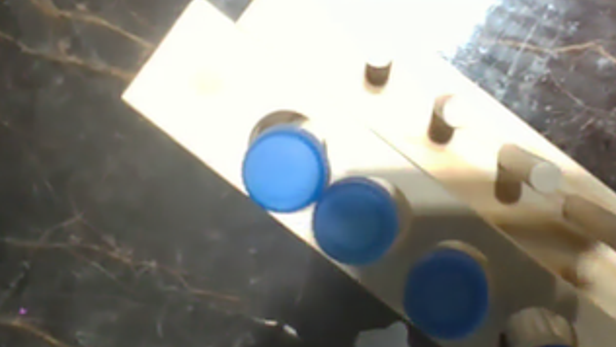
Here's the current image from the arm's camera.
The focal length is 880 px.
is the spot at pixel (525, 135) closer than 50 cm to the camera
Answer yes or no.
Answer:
yes
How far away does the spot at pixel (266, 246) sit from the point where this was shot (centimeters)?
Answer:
I'd estimate 32.7 cm.
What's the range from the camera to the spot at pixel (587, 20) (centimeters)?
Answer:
Somewhere near 30.6 cm.
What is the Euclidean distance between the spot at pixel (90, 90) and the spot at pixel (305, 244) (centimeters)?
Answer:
~9.6 cm
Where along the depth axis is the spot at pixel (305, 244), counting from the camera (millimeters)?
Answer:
About 325 mm from the camera.
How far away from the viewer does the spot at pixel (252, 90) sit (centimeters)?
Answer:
It's about 23.8 cm away.
